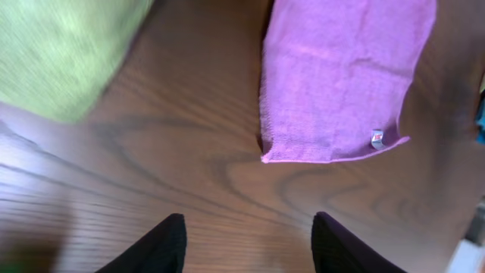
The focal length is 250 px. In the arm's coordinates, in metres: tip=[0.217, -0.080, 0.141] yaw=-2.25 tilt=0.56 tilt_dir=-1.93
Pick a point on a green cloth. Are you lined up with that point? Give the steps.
Green cloth: pixel (66, 37)
Going straight down, the gripper lands at: (156, 131)
Offset right in the picture ≈ -0.053 m
Offset up in the picture ≈ 0.074 m
Picture right, in the arm's axes = (cos(yaw), sin(yaw)) = (cos(-2.25), sin(-2.25)) = (-0.628, -0.778)
Picture up, in the arm's axes = (-sin(yaw), cos(yaw)) = (0.778, -0.628)
Move = offset right · picture right + offset up · picture up = -0.053 · (-0.628, -0.778) + 0.074 · (0.778, -0.628) = (0.091, -0.005) m
Target = tip + move = (0.217, -0.080) + (0.091, -0.005) = (0.308, -0.085) m
Length of the move = √(0.091² + (-0.005)²) = 0.091 m
Lined up (within 0.02 m)? 0.091 ≥ 0.02, so no
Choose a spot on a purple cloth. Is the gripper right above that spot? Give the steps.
Purple cloth: pixel (344, 45)
Going straight down, the gripper lands at: (156, 131)
Offset right in the picture ≈ 0.229 m
Offset up in the picture ≈ 0.084 m
Picture right, in the arm's axes = (cos(yaw), sin(yaw)) = (cos(-2.25), sin(-2.25)) = (-0.628, -0.778)
Picture up, in the arm's axes = (-sin(yaw), cos(yaw)) = (0.778, -0.628)
Move = offset right · picture right + offset up · picture up = 0.229 · (-0.628, -0.778) + 0.084 · (0.778, -0.628) = (-0.078, -0.231) m
Target = tip + move = (0.217, -0.080) + (-0.078, -0.231) = (0.139, -0.311) m
Length of the move = √((-0.078)² + (-0.231)²) = 0.244 m
Lined up (within 0.02 m)? 0.244 ≥ 0.02, so no
